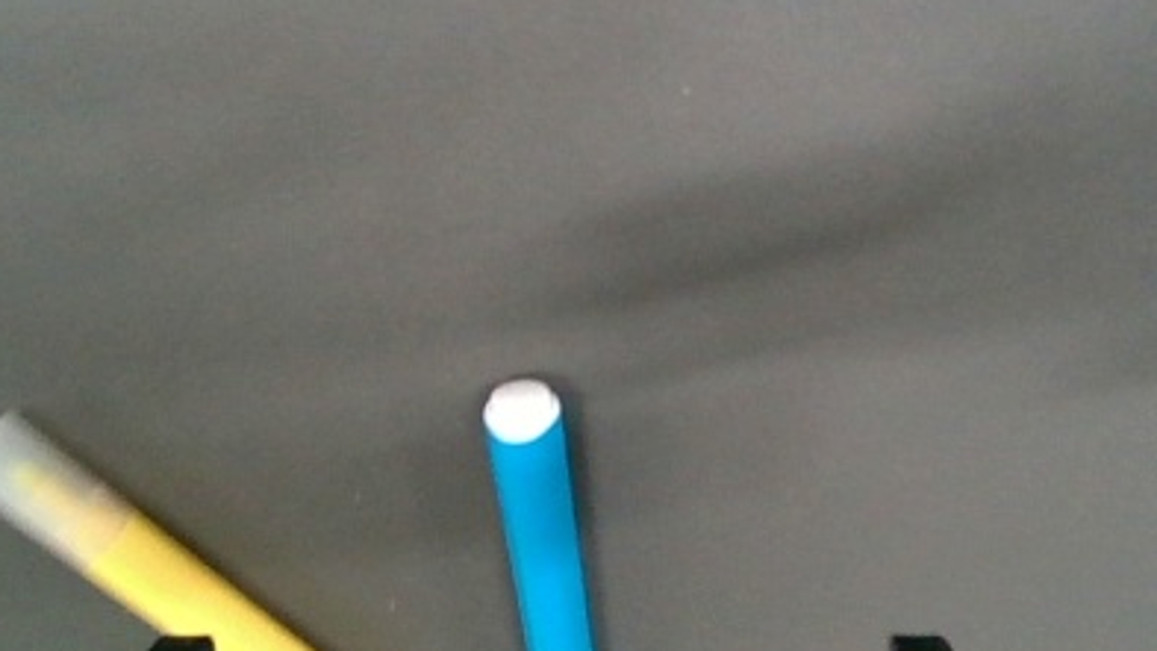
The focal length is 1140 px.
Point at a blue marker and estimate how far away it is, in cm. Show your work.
Pixel: (543, 581)
Endpoints: (517, 600), (590, 590)
Span in pixels = √((590 − 517)² + (600 − 590)²) = 74 px
Real span ≈ 1.6 cm
Depth = focal length × real span / span in pixels = 1140 × 1.6 / 74 = 24.6 cm
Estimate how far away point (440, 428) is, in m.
0.236
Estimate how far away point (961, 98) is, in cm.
19.2
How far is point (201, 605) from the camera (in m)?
0.257
